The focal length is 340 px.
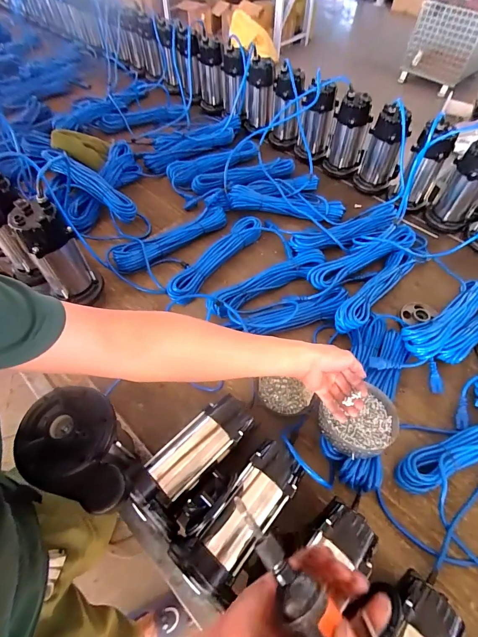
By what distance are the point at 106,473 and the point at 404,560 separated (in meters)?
0.509

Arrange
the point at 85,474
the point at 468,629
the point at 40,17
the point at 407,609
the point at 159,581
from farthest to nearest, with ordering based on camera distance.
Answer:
the point at 40,17 > the point at 159,581 > the point at 468,629 > the point at 407,609 > the point at 85,474

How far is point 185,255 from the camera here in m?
0.923

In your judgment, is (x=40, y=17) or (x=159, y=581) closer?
(x=159, y=581)

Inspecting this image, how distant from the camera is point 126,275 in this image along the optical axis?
0.889 metres

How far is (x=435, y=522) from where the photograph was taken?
588 mm

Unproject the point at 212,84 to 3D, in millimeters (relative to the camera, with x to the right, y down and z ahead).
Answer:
(-104, -928, 1329)

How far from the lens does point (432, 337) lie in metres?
0.693

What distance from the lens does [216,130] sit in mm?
1268

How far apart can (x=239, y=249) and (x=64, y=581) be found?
787 mm

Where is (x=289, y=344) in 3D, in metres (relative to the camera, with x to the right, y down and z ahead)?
(0.076, 0.039, 0.505)

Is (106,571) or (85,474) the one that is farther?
(106,571)

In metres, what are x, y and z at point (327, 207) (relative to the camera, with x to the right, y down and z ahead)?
(0.268, -0.337, 1.019)

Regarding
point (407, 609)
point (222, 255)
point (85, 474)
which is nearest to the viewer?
point (85, 474)

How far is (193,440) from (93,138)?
3.473ft

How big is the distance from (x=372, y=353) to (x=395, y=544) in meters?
0.346

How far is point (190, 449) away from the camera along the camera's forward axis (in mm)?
570

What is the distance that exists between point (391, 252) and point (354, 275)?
0.129 metres

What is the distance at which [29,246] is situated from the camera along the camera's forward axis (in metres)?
0.628

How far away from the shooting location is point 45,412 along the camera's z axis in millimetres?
432

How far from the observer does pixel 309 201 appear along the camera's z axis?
41.02 inches

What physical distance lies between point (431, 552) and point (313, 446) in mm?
245

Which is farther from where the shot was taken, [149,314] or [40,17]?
[40,17]
